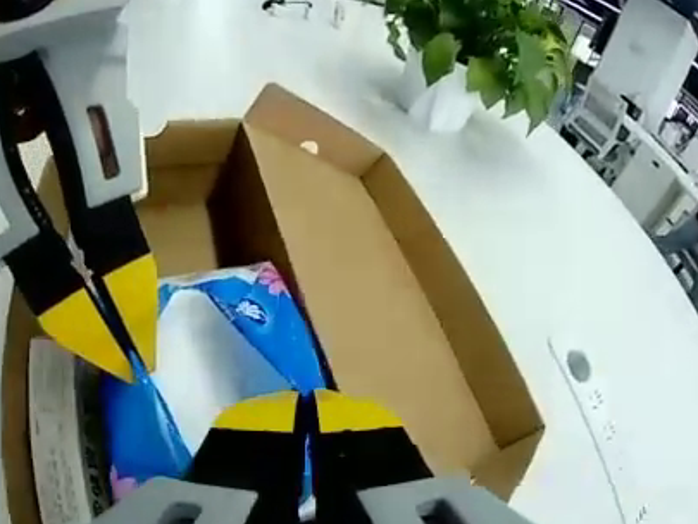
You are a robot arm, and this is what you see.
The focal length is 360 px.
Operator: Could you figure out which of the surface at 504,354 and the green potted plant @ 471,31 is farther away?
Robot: The green potted plant @ 471,31
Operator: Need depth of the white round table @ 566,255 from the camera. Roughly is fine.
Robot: Around 46 centimeters
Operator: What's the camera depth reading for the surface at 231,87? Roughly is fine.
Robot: Around 48 centimeters
